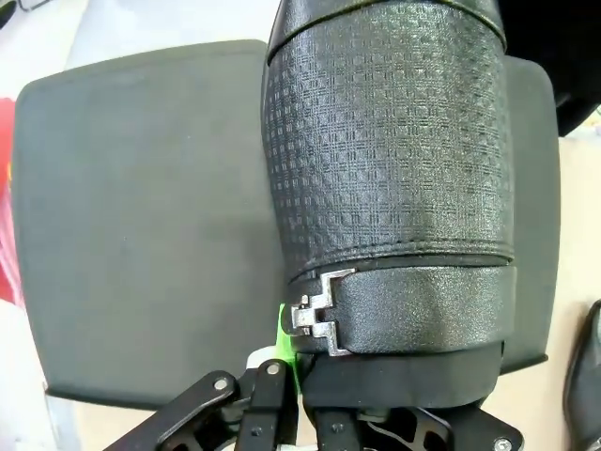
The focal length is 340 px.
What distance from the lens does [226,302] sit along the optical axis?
208 millimetres

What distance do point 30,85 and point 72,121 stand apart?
0.061 metres

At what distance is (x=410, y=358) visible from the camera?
72mm

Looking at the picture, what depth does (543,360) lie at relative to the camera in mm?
231

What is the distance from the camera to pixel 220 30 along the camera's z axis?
0.341 meters

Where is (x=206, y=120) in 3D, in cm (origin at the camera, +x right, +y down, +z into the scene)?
(-5.8, -6.7, 19.4)

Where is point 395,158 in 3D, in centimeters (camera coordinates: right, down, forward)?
(2.1, -1.6, 7.3)

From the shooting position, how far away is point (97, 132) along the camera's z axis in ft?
0.624

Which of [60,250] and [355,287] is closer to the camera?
[355,287]

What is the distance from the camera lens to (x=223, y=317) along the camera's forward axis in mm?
209

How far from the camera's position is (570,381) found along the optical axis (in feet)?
0.910

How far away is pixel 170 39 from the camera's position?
0.338m

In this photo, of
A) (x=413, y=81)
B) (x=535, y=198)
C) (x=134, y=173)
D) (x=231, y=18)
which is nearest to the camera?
(x=413, y=81)

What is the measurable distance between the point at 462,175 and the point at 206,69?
0.177 m

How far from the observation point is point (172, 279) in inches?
8.04

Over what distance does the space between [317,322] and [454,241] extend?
39 millimetres

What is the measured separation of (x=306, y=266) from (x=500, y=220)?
0.051 metres

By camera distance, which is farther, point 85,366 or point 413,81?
point 85,366

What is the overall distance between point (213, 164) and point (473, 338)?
17.1 centimetres

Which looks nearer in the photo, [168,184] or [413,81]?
[413,81]

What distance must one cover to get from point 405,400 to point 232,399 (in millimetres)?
53

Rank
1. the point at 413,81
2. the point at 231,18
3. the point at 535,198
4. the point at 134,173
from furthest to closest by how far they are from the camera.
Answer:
the point at 231,18
the point at 535,198
the point at 134,173
the point at 413,81

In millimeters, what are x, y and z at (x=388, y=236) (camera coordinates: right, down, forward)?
(19, 1, 74)
